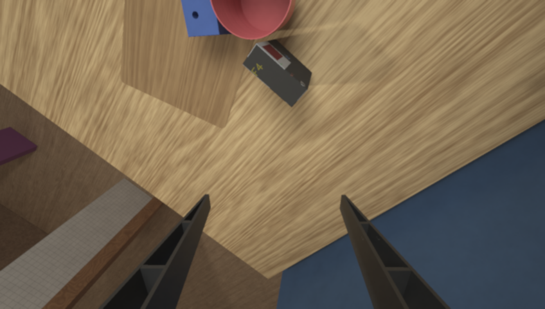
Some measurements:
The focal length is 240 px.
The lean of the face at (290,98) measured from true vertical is 90 deg.
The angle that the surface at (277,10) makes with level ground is 0 deg.
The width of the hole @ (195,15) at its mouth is 0.9 cm.
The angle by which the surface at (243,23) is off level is 85 deg.
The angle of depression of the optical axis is 60 deg.
